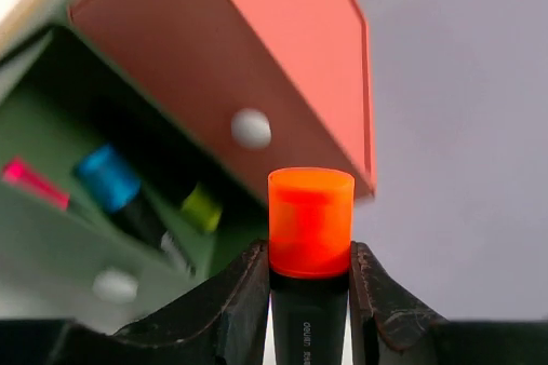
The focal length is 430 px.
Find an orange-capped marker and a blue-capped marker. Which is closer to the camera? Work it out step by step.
Orange-capped marker: pixel (310, 199), depth: about 11.6 cm
Blue-capped marker: pixel (109, 179), depth: about 25.6 cm
Comparison: 11.6 < 25.6
Closer to the camera: orange-capped marker
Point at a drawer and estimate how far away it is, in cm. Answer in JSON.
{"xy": [222, 26], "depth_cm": 19.2}
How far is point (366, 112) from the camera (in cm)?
32.0
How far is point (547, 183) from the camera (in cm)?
58.0
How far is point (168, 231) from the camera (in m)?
0.288
